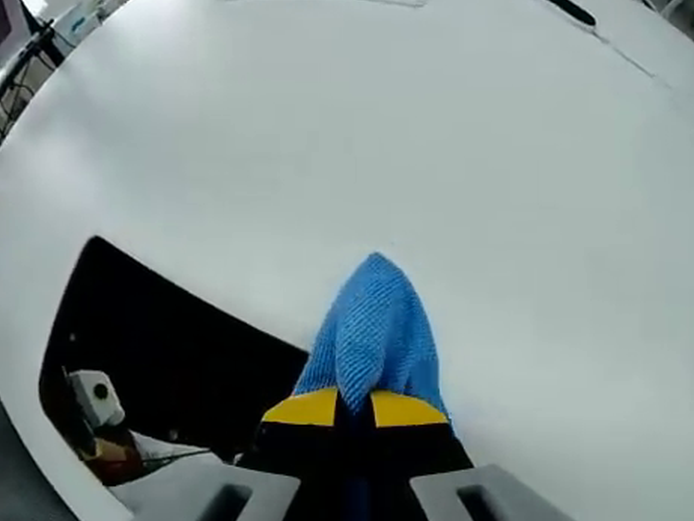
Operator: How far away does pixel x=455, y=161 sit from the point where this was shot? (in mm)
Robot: 184
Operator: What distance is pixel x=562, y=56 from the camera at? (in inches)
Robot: 8.7
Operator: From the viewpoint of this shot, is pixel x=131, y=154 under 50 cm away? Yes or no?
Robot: Yes
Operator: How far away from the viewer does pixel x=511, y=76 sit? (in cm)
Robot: 20.9
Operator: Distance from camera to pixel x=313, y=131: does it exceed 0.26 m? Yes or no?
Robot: No
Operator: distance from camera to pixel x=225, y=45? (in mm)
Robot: 246
